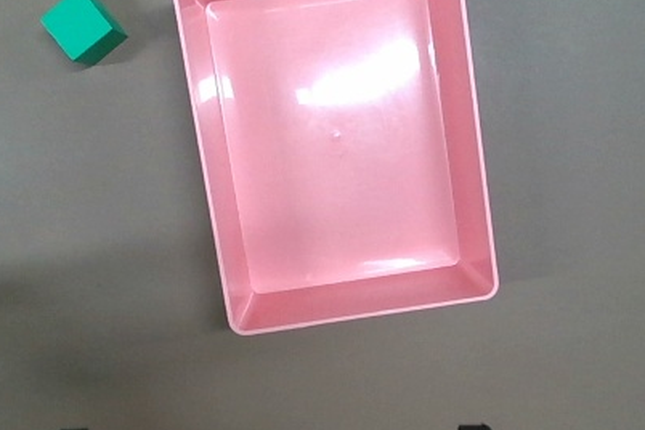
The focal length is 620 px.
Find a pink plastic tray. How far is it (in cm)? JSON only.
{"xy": [329, 63], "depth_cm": 61.4}
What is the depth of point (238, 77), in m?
0.617
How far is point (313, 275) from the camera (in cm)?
64.3
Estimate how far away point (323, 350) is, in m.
0.653
